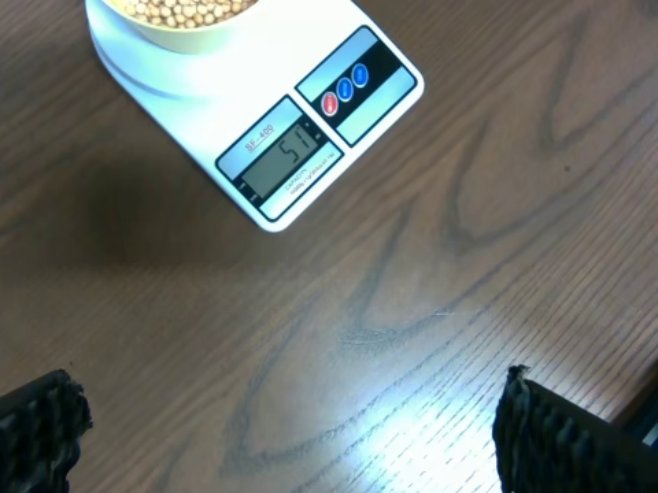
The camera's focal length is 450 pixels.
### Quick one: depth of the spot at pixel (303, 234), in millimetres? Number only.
304

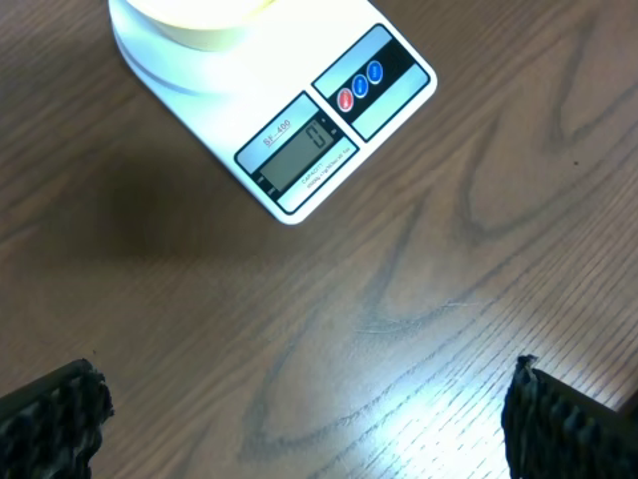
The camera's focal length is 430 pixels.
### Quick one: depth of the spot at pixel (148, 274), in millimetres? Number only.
294

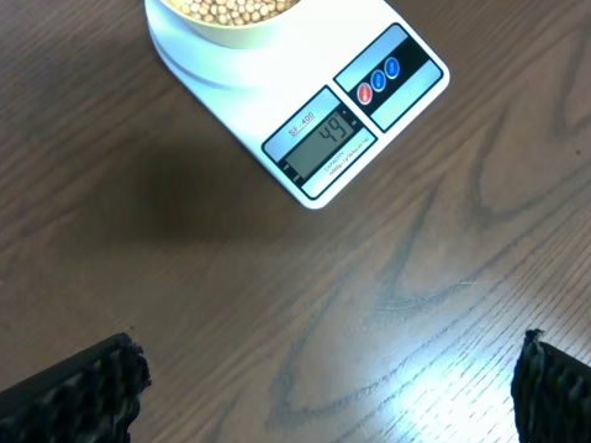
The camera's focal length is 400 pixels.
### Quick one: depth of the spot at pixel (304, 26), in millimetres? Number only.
284

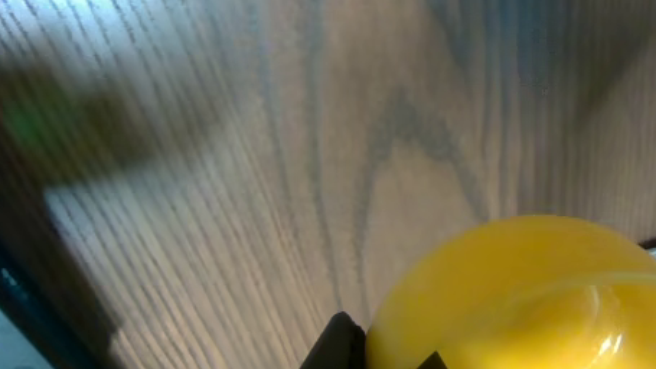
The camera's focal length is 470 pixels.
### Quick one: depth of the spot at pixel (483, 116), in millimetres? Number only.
203

